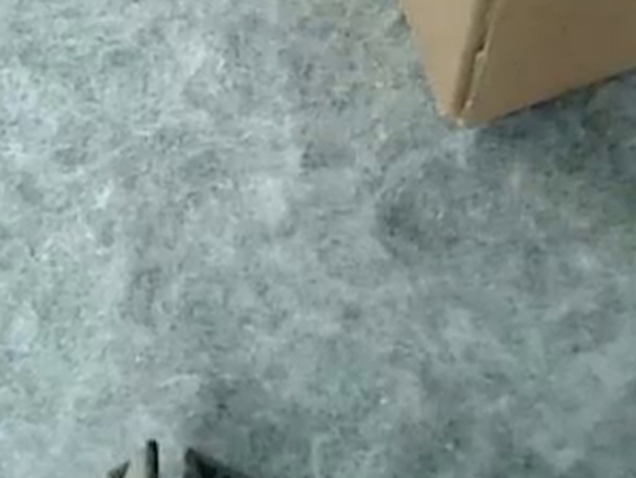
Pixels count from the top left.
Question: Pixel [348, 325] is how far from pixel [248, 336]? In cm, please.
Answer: 1.7 cm.

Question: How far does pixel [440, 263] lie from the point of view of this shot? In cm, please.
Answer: 16.1 cm.

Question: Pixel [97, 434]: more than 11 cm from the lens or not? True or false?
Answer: True.

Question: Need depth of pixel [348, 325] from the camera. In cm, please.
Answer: 15.8 cm.

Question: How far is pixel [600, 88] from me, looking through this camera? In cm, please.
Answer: 17.1 cm.

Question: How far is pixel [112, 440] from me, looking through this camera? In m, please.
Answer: 0.154 m.

